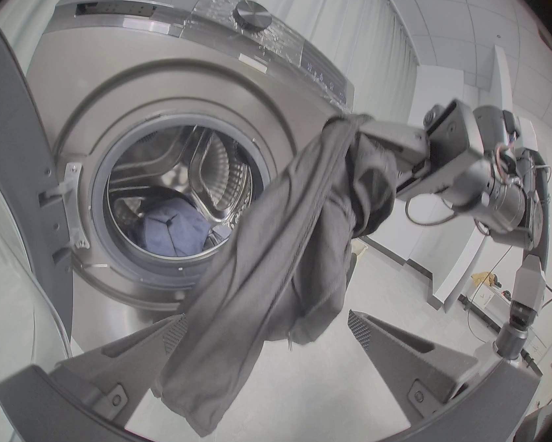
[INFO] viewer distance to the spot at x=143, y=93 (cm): 15.2
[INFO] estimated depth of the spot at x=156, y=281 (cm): 27.2
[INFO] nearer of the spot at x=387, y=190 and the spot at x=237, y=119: spot at x=387, y=190
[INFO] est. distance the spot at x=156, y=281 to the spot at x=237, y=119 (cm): 32.7
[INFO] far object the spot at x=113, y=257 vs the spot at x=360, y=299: spot at x=360, y=299
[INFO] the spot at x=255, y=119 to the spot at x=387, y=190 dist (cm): 24.1
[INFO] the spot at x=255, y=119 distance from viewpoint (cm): 26.0
